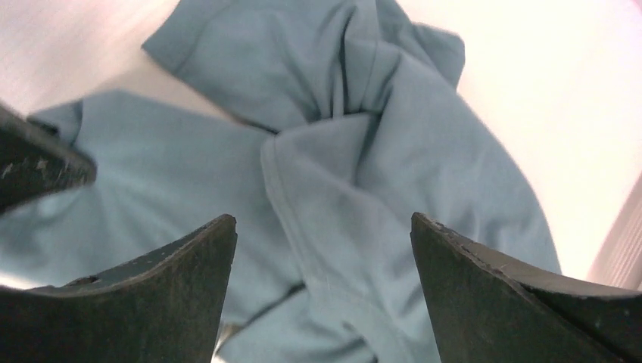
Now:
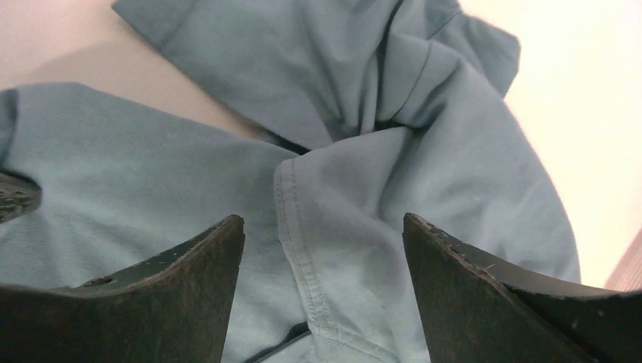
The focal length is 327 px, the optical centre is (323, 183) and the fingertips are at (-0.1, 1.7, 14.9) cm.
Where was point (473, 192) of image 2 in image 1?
[429, 157]
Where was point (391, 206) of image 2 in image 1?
[363, 175]
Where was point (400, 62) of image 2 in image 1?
[355, 61]
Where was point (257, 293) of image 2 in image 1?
[259, 251]
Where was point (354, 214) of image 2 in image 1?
[331, 182]
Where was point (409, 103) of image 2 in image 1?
[368, 93]
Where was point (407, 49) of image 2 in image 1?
[358, 49]
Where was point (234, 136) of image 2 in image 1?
[231, 126]
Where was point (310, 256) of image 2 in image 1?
[299, 221]
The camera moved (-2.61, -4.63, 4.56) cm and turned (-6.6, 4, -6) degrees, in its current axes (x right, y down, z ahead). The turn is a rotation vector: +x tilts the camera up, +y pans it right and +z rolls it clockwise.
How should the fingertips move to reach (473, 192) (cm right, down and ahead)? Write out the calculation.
Same point in image 1: (429, 157)
Lens distortion: small
With the camera's turn undone = (429, 157) rotated by (6.6, -4, 6) degrees = (410, 130)
Parallax in x = 410 - 473 = -63 px
Pixels from centre = 410 - 323 = 87 px
Depth = (focal length * move right - pixels from centre * move ahead) / parallax = (327 * (-2.61) - 87 * 4.56) / (-63) = (-853.47 - 396.72) / (-63) = -1250.19 / (-63) = 19.8 cm
Right of the camera = (x - centre x) * depth / focal length = (473 - 323) * 19.8 / 327 = 9.1 cm
Down from the camera = (y - centre y) * depth / focal length = (192 - 183) * 19.8 / 327 = 0.5 cm
From the fingertips = (right, down, depth) - fingertips = (9.1, 0.5, 19.8) - (-0.1, 1.7, 14.9) = (9.2, -1.2, 4.9) cm
Would closing now pinch that exact spot? no
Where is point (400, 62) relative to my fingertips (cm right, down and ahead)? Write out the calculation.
Same point in image 1: (355, 61)
Lens distortion: small
With the camera's turn undone = (355, 61) rotated by (6.6, -4, 6) degrees = (348, 20)
Parallax in x = 348 - 400 = -52 px
Pixels from centre = 348 - 323 = 25 px
Depth = (focal length * move right - pixels from centre * move ahead) / parallax = (327 * (-2.61) - 25 * 4.56) / (-52) = (-853.47 - 114) / (-52) = -967.47 / (-52) = 18.6 cm
Right of the camera = (x - centre x) * depth / focal length = (400 - 323) * 18.6 / 327 = 4.4 cm
Down from the camera = (y - centre y) * depth / focal length = (62 - 183) * 18.6 / 327 = -6.9 cm
From the fingertips = (right, down, depth) - fingertips = (4.4, -6.9, 18.6) - (-0.1, 1.7, 14.9) = (4.5, -8.6, 3.7) cm
Would closing now pinch that exact spot? no
